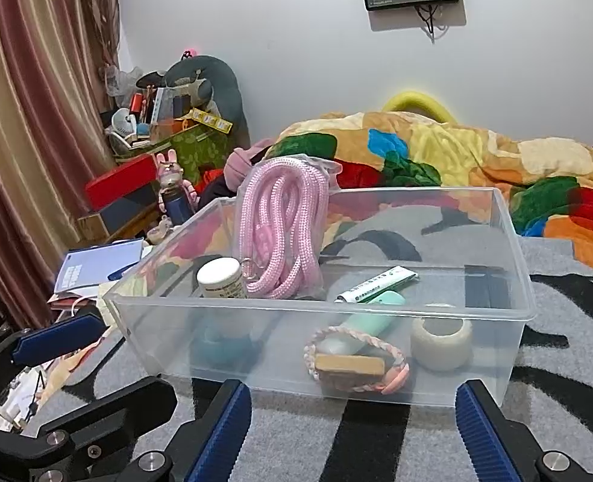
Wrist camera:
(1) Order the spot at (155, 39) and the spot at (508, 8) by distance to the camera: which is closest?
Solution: the spot at (508, 8)
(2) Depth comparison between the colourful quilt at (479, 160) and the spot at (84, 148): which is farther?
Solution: the spot at (84, 148)
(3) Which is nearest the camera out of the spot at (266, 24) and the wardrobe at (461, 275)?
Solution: no wardrobe in view
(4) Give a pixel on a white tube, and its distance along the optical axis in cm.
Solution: (379, 283), 27.8 cm
